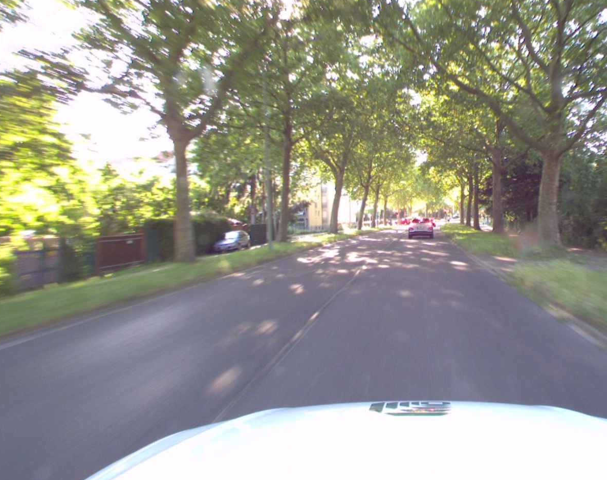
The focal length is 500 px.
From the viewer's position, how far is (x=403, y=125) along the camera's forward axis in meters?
41.7

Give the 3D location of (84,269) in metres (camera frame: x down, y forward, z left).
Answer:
(1.15, 23.05, 8.71)

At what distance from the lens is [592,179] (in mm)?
30543

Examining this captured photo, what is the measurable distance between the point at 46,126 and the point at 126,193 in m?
14.3

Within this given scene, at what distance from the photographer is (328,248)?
28433 millimetres

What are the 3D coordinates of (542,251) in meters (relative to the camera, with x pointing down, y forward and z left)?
(0.54, 19.63, -10.20)

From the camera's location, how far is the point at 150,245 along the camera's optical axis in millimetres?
28924

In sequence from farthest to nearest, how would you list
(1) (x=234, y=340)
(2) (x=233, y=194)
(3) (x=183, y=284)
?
(2) (x=233, y=194) > (3) (x=183, y=284) > (1) (x=234, y=340)

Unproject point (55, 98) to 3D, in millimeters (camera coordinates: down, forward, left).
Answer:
(-3318, 12959, 5624)

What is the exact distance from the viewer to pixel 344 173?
151ft

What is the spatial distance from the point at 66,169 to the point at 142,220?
11.5 meters

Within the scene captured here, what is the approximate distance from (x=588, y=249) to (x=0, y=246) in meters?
29.0

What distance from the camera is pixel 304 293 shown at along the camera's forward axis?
11.0 meters

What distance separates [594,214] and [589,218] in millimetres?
1748

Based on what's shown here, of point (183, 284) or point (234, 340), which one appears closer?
point (234, 340)

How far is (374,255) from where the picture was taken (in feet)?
72.1

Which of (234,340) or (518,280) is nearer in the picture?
(234,340)

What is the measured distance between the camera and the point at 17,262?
19840mm

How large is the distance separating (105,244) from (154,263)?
4323 millimetres

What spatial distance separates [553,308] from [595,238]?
24.0 m

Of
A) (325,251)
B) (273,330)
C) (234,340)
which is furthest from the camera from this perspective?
(325,251)

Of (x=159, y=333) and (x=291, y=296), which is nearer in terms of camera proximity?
(x=159, y=333)

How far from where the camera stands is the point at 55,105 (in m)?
15.3
